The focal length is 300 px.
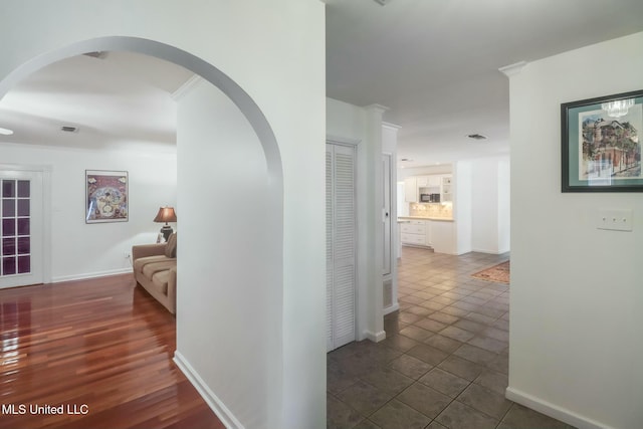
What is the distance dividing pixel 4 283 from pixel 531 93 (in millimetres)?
7736

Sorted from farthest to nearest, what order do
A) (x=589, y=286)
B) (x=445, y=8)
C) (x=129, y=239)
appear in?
(x=129, y=239) → (x=589, y=286) → (x=445, y=8)

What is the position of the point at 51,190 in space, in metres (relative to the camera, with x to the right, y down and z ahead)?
(-4.90, -0.44, 5.52)

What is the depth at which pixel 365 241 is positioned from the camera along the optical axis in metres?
3.25

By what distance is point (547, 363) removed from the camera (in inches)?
82.4

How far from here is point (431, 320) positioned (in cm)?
372

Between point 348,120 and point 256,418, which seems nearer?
point 256,418

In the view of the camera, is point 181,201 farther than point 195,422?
Yes

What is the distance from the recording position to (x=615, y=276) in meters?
1.84

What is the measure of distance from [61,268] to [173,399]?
4.99 meters

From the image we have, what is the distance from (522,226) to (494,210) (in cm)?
636

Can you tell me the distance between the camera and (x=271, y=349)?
148cm

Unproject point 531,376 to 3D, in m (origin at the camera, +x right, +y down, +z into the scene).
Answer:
(1.50, 1.15, 2.16)

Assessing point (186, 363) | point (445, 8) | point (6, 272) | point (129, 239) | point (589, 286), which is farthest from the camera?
point (129, 239)

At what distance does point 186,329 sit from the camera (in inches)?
104

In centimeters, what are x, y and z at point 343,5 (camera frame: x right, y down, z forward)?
(11, -104, 151)

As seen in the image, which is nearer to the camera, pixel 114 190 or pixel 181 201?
pixel 181 201

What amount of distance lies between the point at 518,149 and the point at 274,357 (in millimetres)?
2131

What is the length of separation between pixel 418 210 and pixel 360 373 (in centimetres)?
761

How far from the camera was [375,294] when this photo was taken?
323 centimetres

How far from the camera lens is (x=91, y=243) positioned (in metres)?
5.95

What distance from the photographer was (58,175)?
559 cm

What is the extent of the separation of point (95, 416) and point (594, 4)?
3844 mm
